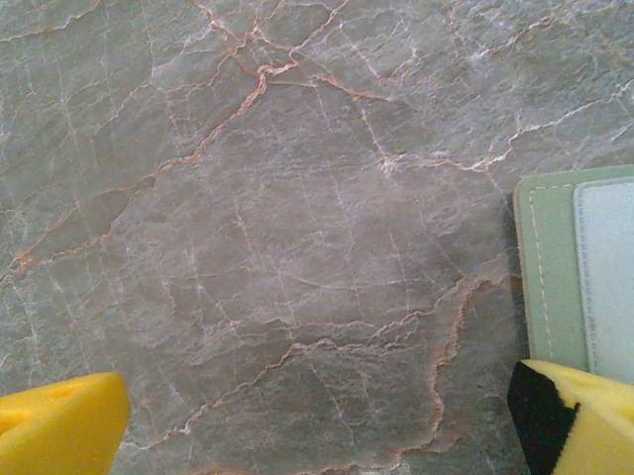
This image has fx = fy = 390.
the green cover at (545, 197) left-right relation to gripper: Right.
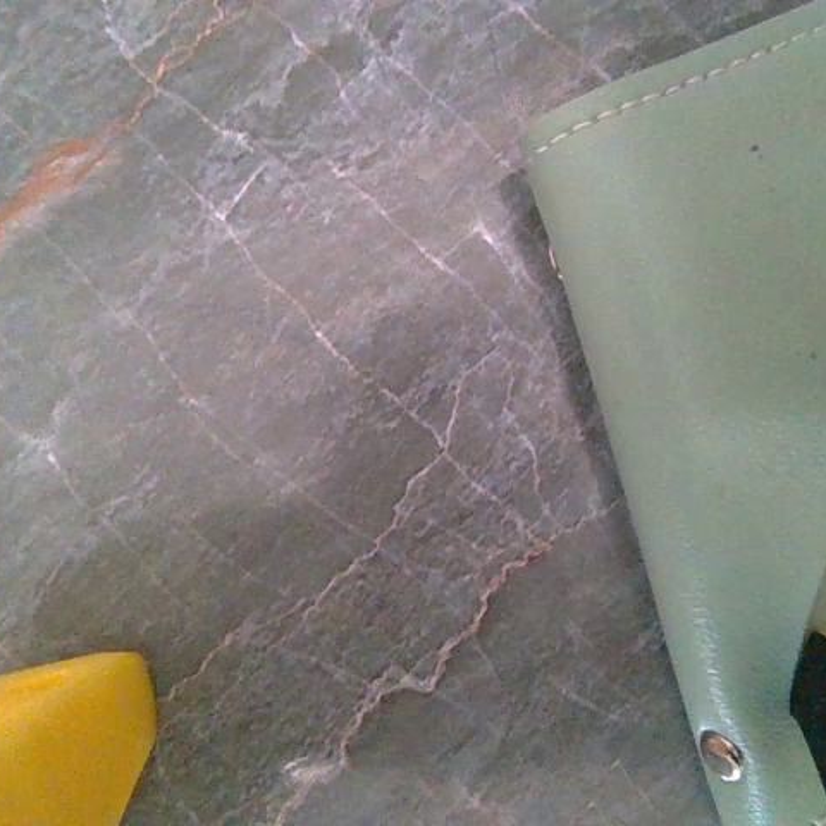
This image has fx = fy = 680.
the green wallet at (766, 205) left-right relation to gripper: Right.
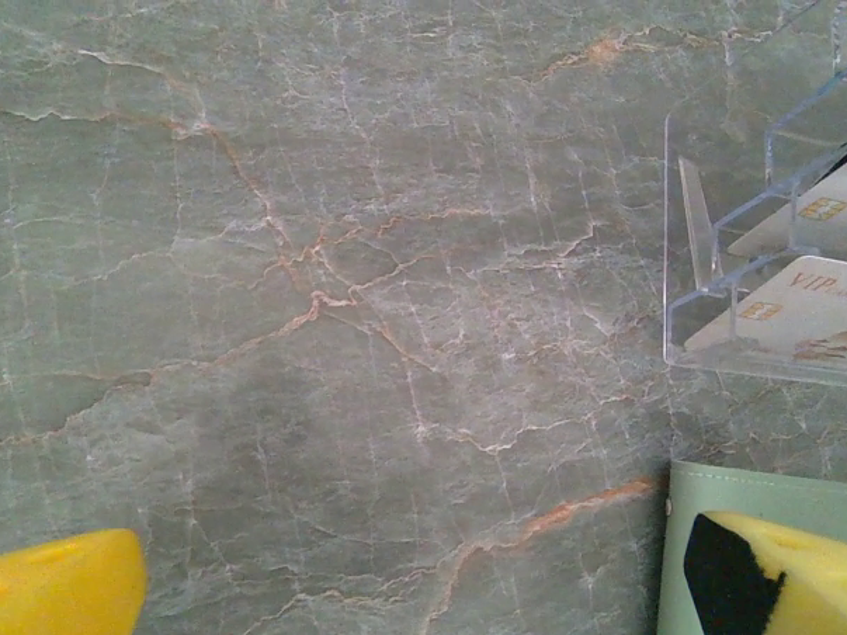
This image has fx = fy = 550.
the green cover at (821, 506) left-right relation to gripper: Right.
